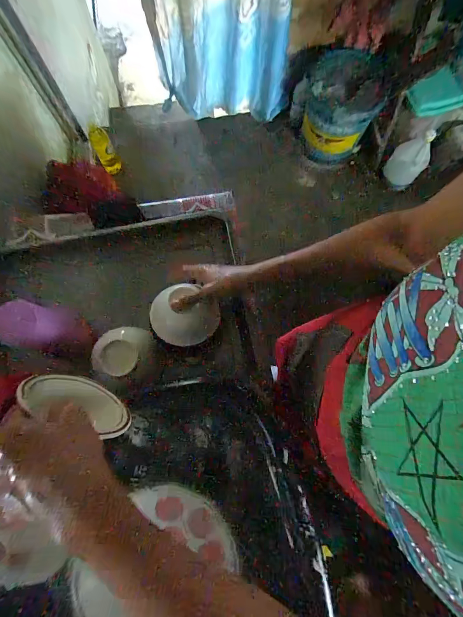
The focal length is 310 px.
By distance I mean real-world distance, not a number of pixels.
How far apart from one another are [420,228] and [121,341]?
440 millimetres

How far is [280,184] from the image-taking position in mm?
1629

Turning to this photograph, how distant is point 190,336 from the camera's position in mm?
460

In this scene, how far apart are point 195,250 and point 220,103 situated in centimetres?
132.3

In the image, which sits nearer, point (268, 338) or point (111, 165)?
point (268, 338)

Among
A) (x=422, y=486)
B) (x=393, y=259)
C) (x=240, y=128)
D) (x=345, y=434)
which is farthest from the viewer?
(x=240, y=128)

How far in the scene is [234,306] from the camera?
0.452 m

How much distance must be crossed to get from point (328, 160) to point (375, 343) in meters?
1.462

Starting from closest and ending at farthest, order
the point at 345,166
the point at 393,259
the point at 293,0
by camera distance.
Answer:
1. the point at 393,259
2. the point at 293,0
3. the point at 345,166

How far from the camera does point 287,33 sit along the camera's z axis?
1.200m

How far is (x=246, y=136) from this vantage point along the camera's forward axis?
1.760m

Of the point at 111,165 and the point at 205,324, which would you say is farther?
the point at 111,165

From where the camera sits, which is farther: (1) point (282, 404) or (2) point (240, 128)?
(2) point (240, 128)

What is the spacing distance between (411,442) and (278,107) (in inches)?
67.55

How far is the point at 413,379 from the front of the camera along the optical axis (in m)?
0.183

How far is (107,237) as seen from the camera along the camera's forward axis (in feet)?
1.914

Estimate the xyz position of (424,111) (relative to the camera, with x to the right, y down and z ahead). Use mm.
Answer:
(767, -784, 1239)

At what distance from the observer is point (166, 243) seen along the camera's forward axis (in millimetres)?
612

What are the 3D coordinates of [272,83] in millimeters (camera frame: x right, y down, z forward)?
(181, -1000, 1386)

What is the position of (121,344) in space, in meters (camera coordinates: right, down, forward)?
(-0.170, 0.056, 0.478)

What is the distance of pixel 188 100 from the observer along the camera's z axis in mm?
1518

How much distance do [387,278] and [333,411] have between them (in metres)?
0.182

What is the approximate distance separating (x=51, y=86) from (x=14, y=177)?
426 mm
